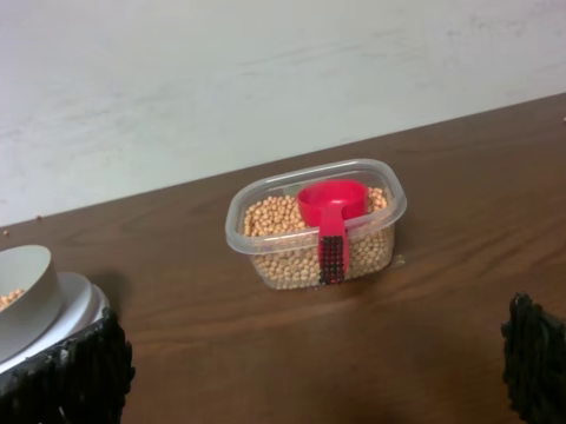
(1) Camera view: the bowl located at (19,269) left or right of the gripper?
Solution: left
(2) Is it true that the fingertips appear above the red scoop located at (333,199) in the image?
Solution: no
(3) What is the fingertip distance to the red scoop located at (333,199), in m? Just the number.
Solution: 0.259
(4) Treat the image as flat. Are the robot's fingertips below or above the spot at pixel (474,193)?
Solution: below
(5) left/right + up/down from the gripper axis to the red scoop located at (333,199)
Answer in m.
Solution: 0.021 right, then 0.065 down
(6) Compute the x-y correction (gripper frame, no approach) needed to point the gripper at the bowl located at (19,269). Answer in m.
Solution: 0.276 left, then 0.130 down
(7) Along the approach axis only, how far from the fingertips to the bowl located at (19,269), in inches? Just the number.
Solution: 9.1
